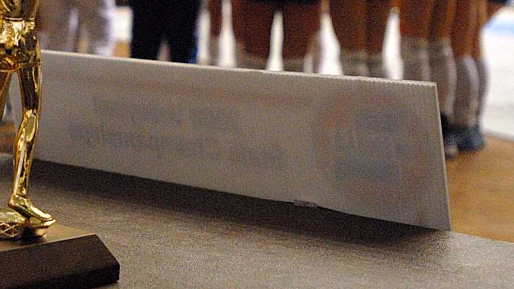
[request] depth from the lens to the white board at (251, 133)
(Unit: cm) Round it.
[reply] The distance between the lens and the white board at (251, 133) is 89 centimeters.
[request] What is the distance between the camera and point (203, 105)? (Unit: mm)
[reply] The camera sees point (203, 105) at a depth of 909 millimeters.
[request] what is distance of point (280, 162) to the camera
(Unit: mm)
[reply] Point (280, 162) sits 888 millimeters from the camera.
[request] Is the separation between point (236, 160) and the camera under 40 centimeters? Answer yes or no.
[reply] No.
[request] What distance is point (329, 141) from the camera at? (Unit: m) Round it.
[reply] Relative to the camera, point (329, 141) sits at a depth of 0.87 meters.
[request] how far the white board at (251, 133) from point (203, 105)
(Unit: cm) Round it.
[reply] The distance from the white board at (251, 133) to point (203, 105) is 3 centimeters.
